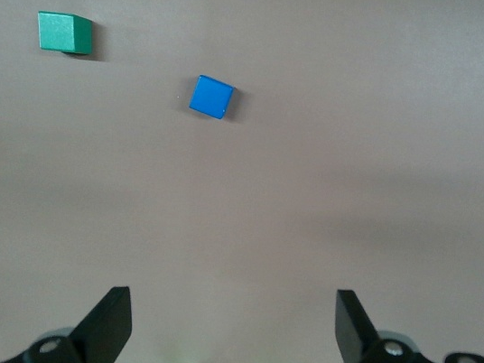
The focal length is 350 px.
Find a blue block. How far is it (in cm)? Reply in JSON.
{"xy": [210, 97], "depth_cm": 50.5}
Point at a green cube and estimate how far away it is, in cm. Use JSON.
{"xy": [64, 32], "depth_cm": 47.6}
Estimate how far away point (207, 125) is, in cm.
56.0
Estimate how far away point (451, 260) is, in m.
0.62
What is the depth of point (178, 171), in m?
0.58
